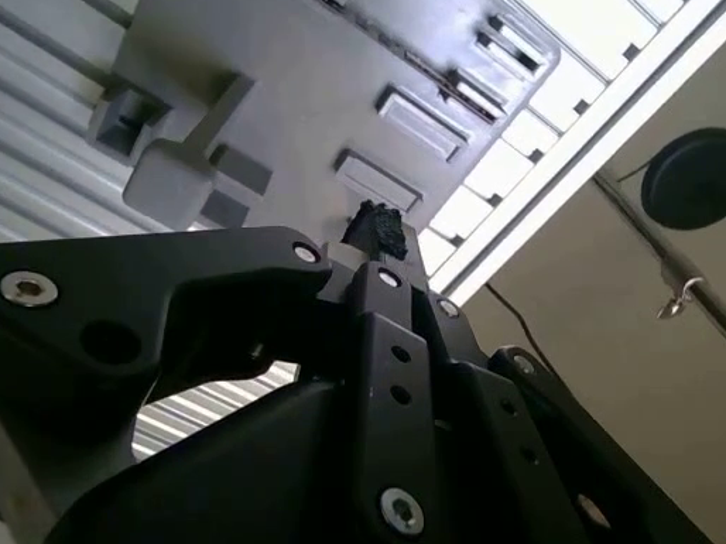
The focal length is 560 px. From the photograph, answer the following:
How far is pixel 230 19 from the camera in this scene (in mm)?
310

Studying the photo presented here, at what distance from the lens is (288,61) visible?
32.2 cm

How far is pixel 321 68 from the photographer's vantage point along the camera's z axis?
0.323 meters

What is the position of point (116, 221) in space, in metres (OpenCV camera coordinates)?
(-0.171, -0.035, 0.387)

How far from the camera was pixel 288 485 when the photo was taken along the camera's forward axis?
6.8 centimetres

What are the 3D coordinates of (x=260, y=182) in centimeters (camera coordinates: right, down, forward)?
(-6.2, -5.4, 33.9)

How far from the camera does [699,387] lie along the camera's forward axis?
1.582 metres

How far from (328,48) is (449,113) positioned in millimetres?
81

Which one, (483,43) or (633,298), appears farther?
(633,298)

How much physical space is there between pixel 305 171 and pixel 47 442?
1.004ft

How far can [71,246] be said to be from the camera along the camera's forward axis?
0.080 m

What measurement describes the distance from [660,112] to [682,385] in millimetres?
850

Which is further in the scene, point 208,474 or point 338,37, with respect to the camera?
point 338,37

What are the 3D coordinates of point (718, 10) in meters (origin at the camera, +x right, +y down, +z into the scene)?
(0.204, -0.150, 0.314)

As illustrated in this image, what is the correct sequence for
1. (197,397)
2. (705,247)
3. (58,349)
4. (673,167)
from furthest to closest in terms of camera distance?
1. (705,247)
2. (673,167)
3. (197,397)
4. (58,349)

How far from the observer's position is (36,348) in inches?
2.47

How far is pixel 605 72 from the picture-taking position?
331 millimetres

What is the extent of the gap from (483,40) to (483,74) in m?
0.019

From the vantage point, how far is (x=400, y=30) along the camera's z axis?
31.1 cm

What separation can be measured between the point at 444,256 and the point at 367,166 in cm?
9.5

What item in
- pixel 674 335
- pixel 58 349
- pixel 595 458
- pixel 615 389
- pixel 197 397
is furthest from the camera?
pixel 615 389

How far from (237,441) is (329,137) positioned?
0.969 feet

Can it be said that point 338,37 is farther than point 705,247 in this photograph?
No
